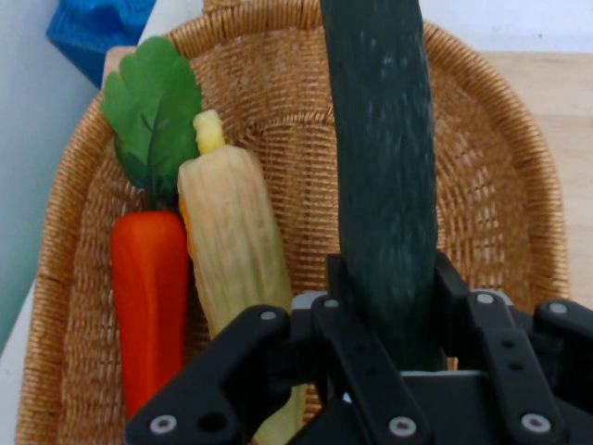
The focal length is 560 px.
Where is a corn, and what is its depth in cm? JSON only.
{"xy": [233, 241], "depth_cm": 30.3}
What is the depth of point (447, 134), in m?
0.342
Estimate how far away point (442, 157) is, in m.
0.351
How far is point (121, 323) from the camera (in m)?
0.320
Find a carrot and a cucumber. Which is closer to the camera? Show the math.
Carrot: pixel (148, 297), depth ≈ 31.2 cm
Cucumber: pixel (384, 185), depth ≈ 15.7 cm
Depths: 15.7 < 31.2
Closer to the camera: cucumber
